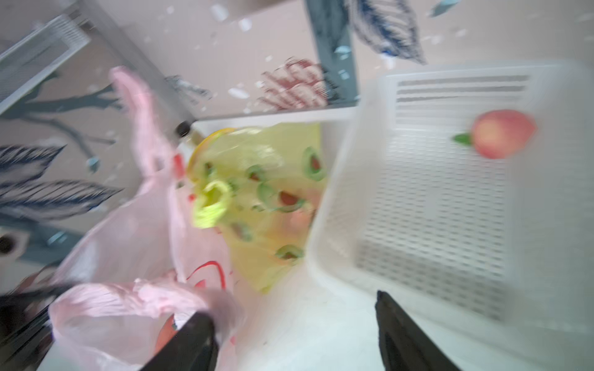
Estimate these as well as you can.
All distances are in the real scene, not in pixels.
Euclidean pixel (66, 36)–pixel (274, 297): 0.701 m
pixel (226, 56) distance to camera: 0.567 m
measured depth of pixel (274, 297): 0.352 m
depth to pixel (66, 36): 0.471 m
